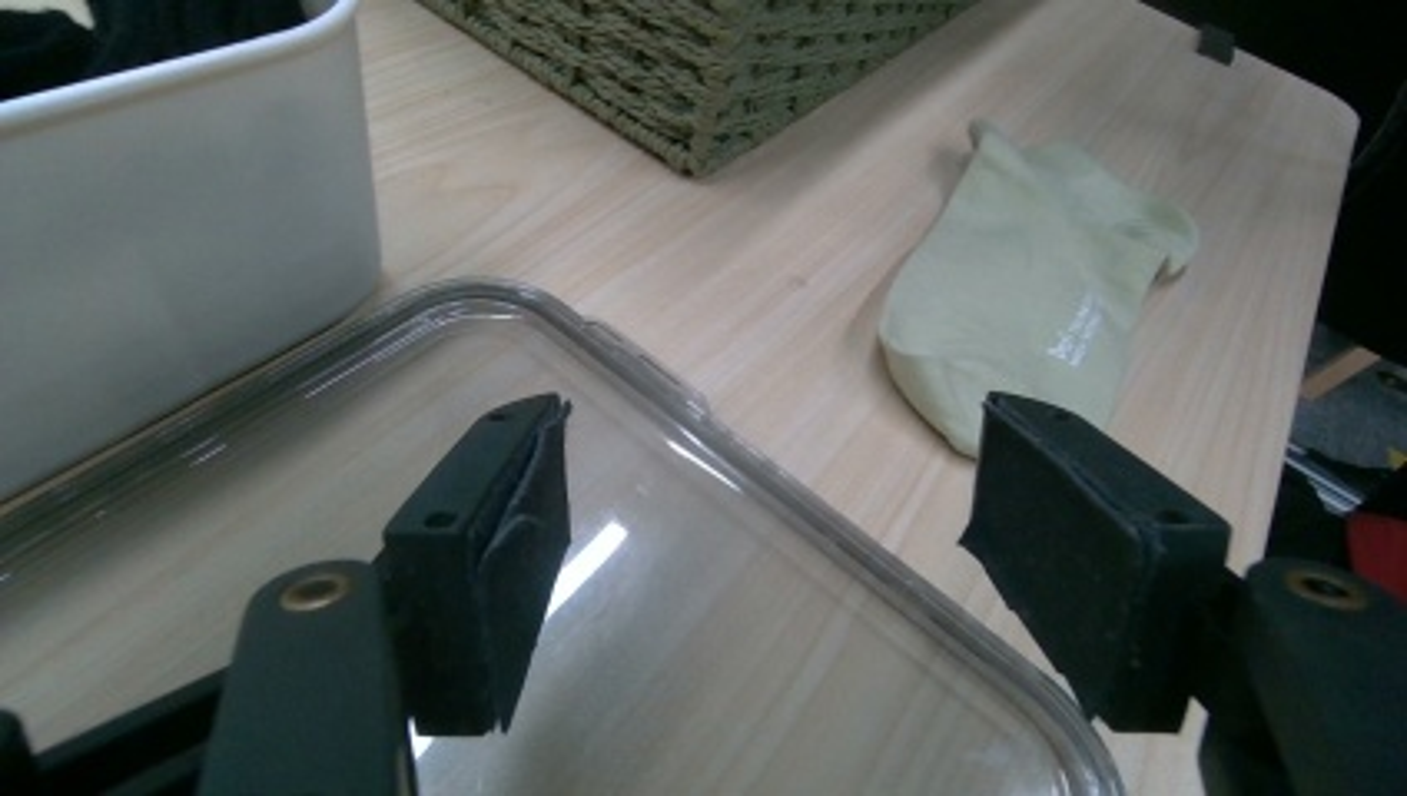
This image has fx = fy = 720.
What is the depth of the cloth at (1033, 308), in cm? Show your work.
Physical size ≈ 7.7 cm
Endpoints: (917, 249), (1127, 356)
Apparent size = sqrt((1127 - 917)^2 + (356 - 249)^2) = 236 px
Depth = focal length * physical size / apparent size = 720 * 7.7 / 236 = 23.5 cm
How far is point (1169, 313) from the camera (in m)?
0.257
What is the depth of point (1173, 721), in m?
0.073
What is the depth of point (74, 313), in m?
0.122
